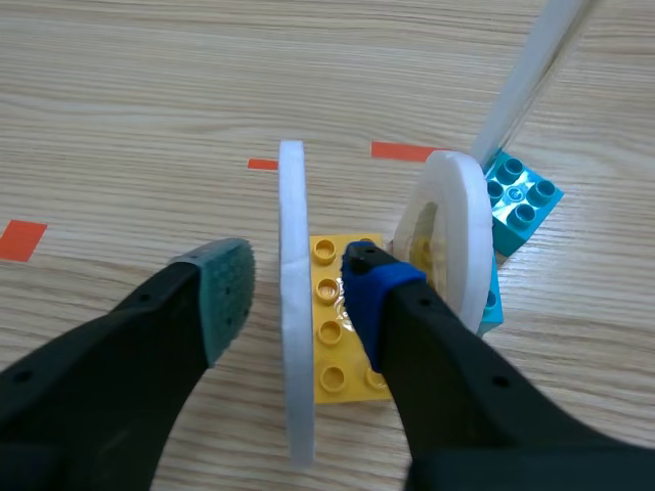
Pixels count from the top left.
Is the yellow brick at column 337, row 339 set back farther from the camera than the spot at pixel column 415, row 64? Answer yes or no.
No
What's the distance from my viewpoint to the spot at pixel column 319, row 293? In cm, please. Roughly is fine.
16
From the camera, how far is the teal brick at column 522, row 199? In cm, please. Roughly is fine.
17
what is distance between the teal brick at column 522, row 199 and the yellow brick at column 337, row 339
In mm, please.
97
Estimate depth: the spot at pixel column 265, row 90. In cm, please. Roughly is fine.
22
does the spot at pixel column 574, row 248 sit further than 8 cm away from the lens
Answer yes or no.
Yes
